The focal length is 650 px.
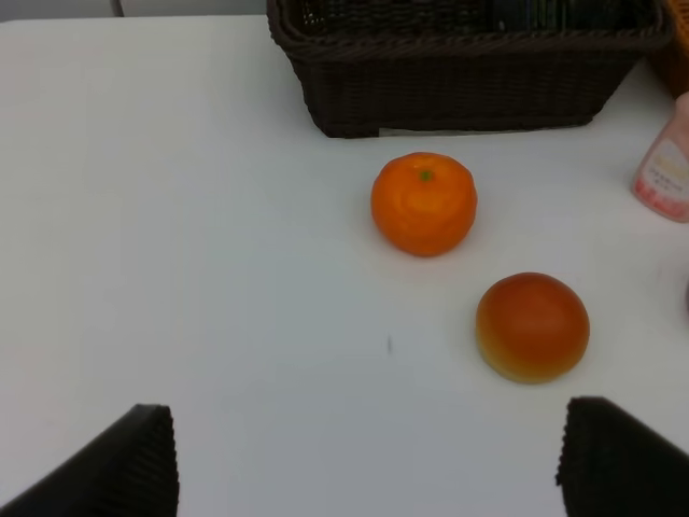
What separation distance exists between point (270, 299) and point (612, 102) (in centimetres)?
32.7

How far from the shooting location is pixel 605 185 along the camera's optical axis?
0.478 meters

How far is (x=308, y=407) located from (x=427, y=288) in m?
0.111

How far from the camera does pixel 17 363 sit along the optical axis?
382 millimetres

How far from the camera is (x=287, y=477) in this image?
34.5 cm

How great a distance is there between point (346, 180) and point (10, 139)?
0.253 meters

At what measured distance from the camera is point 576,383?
1.248 feet

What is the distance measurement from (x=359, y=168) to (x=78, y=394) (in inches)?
9.58

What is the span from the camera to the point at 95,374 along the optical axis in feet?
1.242

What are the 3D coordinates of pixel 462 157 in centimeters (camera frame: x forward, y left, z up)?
(49.3, -8.4, 7.9)

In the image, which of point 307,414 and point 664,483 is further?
point 307,414

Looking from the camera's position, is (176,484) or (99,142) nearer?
(176,484)

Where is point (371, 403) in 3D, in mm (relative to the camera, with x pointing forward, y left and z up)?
(372, -12, -80)

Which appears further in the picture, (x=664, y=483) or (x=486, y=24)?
(x=486, y=24)

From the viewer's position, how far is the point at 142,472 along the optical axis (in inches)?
4.10

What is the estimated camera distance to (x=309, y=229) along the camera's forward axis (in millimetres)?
447

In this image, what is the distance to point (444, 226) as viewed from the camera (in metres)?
0.412

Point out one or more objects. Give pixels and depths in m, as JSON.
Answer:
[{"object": "red-orange fruit", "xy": [533, 326], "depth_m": 0.355}, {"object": "pink bottle", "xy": [668, 166], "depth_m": 0.429}, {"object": "tangerine", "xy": [422, 204], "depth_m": 0.411}]
